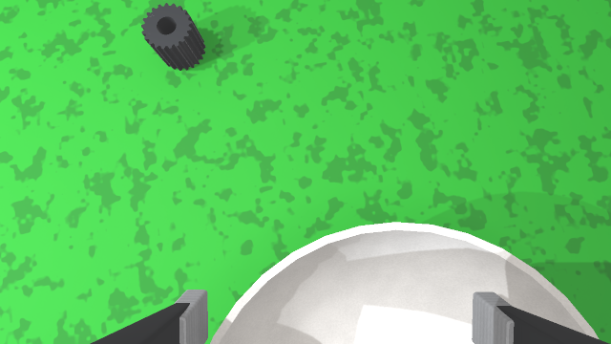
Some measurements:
gripper-frame in-plane TCP move to the surface at (306,183): Left 1.3 cm, up 4.6 cm.
measured depth of the gear: 16.2 cm.
end effector lateral offset to the gear: Left 7.7 cm.
depth of the surface at (558,246): 16.5 cm.
the surface at (285,9) above/below tool axis (wrist cam): Up 14.5 cm.
